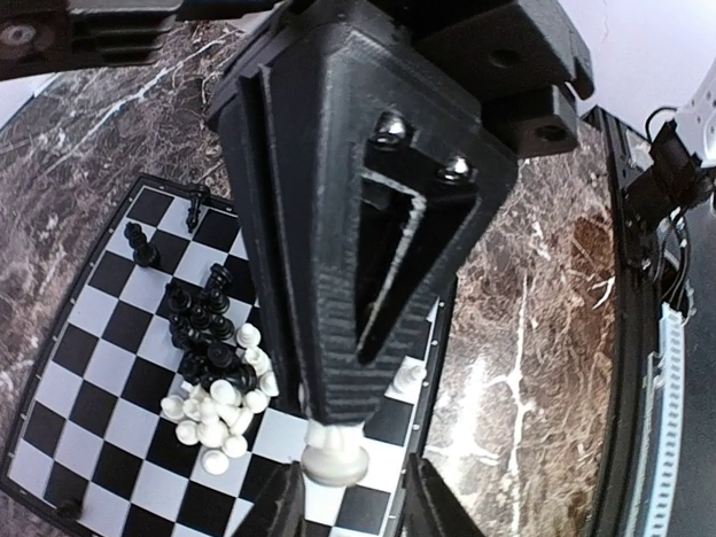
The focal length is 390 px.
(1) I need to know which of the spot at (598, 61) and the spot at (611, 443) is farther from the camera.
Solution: the spot at (598, 61)
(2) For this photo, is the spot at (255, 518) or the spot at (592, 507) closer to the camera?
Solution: the spot at (255, 518)
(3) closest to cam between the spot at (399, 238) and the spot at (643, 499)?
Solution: the spot at (399, 238)
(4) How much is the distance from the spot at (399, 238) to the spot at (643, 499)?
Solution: 38.5 cm
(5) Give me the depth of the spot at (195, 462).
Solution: 21.3 cm
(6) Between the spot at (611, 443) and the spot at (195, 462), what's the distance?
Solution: 34.6 cm
